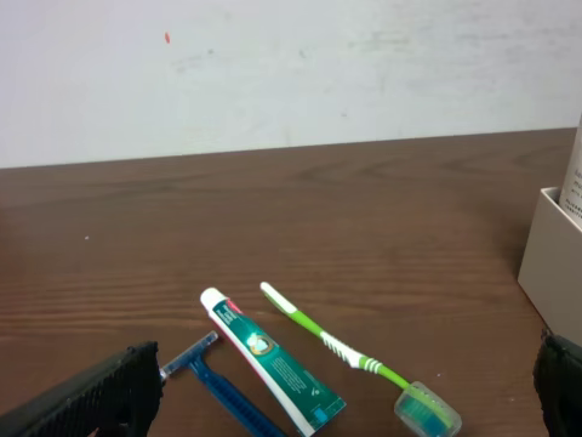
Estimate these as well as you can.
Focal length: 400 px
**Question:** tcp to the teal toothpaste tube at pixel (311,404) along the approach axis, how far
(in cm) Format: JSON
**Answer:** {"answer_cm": 10.1}

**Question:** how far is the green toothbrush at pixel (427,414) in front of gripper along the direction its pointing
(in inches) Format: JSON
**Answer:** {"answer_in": 3.5}

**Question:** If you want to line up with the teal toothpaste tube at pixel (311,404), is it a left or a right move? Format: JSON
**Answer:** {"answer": "left"}

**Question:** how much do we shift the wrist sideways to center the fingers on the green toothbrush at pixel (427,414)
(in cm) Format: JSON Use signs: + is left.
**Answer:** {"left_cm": -5.4}

